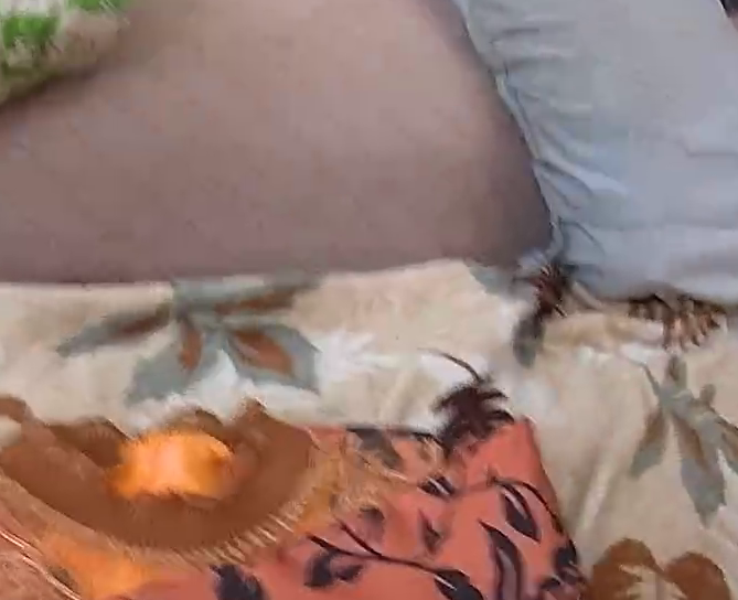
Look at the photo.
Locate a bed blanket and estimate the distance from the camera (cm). (720, 456), 39.8 cm
